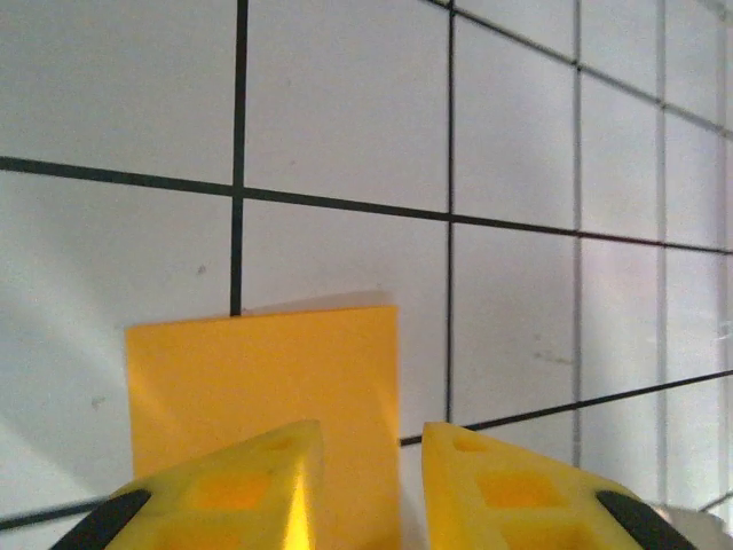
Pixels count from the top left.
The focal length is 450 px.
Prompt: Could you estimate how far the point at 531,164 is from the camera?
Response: 0.243 m

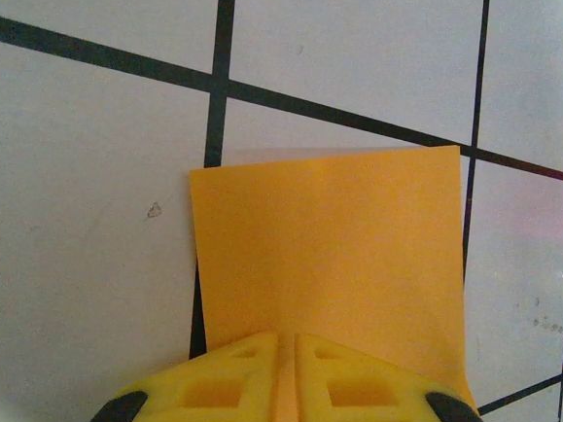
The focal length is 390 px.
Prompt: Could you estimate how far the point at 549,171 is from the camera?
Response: 0.174 m

